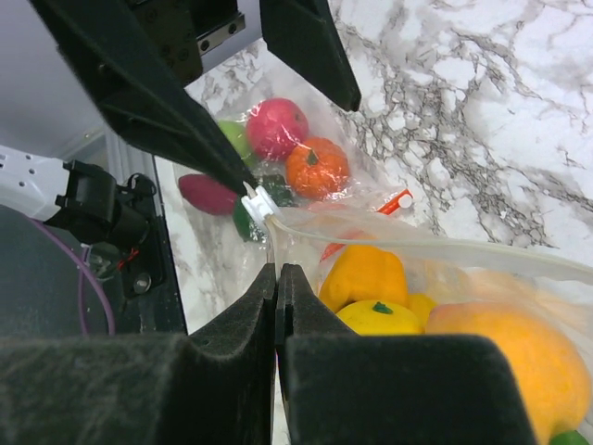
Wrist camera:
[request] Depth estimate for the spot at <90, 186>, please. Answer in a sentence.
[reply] I'd say 444 mm.
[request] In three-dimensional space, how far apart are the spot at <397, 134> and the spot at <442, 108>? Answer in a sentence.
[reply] I'd say 62 mm.
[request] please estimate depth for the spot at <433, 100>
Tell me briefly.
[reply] Somewhere near 456 mm.
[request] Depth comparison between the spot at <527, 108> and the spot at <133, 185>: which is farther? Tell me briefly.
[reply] The spot at <133, 185>, I'd say.
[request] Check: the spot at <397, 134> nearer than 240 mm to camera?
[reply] nope
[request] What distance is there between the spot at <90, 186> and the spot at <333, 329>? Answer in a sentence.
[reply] The distance is about 454 mm.
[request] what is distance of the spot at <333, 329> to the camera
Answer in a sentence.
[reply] That's 81 mm.
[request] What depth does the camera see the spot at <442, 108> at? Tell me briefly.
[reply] Somewhere near 448 mm.
